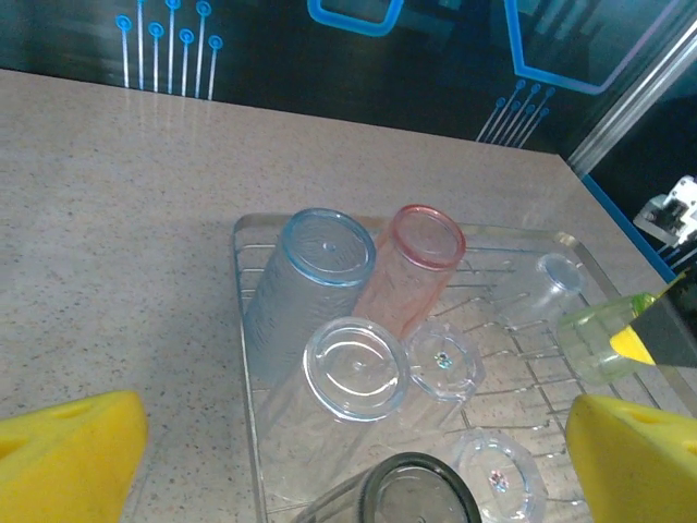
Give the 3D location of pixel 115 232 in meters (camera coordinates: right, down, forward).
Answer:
(-0.236, -0.029, 0.427)

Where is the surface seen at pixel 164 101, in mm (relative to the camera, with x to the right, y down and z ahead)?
(-257, -223, 590)

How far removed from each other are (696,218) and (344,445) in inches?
11.97

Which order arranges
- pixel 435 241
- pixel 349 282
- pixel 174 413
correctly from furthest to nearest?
1. pixel 174 413
2. pixel 435 241
3. pixel 349 282

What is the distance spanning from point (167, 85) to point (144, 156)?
15.0 centimetres

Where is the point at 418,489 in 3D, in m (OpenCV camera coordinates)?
(0.033, 0.107, 0.197)

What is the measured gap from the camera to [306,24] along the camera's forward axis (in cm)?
58.1

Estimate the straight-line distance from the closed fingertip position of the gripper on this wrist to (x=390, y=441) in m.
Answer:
0.316

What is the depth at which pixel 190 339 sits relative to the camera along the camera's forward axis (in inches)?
15.02

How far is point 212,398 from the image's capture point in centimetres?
35.5

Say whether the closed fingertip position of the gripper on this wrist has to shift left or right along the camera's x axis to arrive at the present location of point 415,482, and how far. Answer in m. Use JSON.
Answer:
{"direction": "right", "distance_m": 0.030}

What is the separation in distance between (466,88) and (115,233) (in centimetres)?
59.8

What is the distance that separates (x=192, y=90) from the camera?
610 millimetres

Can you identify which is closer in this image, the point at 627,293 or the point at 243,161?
the point at 243,161

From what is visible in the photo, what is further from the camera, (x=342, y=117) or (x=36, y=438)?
(x=342, y=117)

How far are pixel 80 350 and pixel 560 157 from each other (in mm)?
935

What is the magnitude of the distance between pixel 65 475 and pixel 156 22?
23.88 inches

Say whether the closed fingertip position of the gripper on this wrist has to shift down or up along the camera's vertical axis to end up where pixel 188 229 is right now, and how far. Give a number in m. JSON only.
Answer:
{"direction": "up", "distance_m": 0.069}

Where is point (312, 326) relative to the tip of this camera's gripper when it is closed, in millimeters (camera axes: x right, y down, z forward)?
(-26, 10, 195)

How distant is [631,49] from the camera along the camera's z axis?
0.749 m

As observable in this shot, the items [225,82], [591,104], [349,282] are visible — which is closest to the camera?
[349,282]

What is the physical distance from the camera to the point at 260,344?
32.2cm

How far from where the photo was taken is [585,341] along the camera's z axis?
411 mm

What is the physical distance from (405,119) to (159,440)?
625 millimetres

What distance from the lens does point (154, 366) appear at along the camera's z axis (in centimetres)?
35.6

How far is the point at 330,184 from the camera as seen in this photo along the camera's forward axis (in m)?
0.591

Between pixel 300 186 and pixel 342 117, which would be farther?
pixel 342 117
